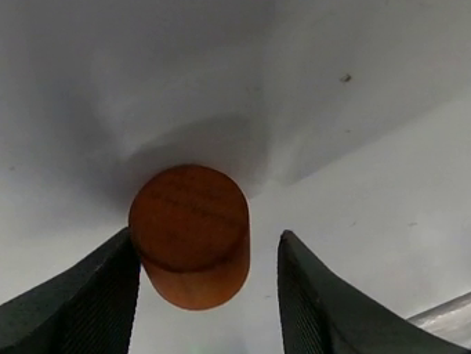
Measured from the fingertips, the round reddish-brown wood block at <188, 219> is 0.6 in away.
